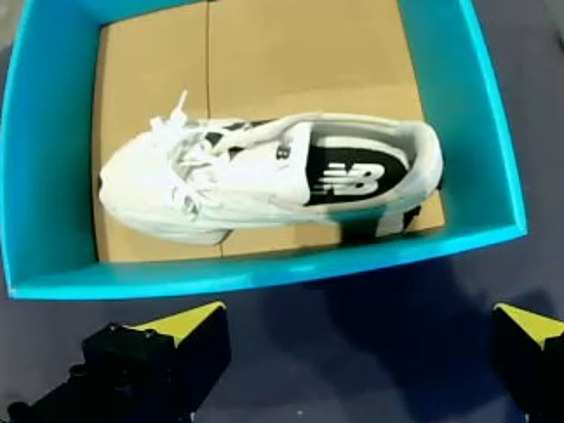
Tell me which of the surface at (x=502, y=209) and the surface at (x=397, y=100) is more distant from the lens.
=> surface at (x=397, y=100)
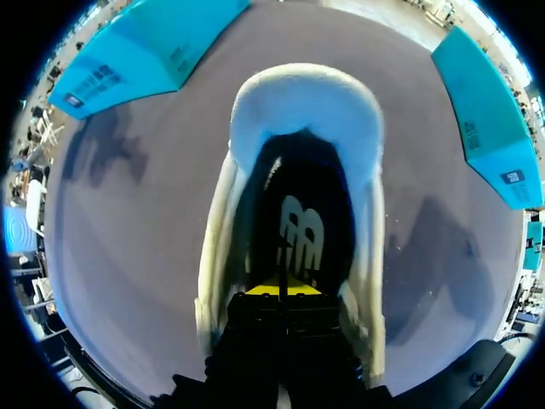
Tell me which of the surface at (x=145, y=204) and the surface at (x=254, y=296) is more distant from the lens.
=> surface at (x=145, y=204)
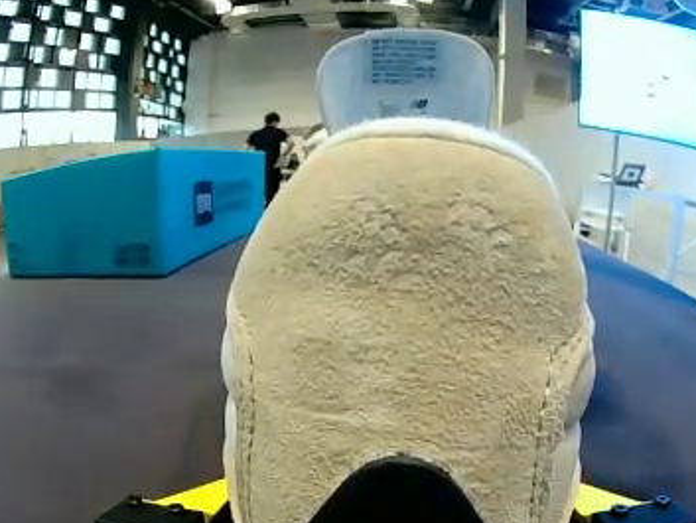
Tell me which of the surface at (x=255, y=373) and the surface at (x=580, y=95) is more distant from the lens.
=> surface at (x=580, y=95)
